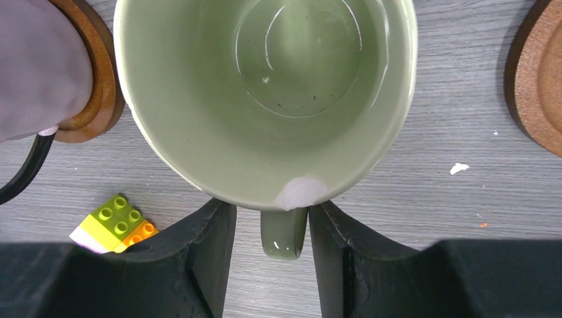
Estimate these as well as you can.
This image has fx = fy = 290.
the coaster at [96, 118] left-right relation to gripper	Left
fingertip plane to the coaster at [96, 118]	72 millimeters
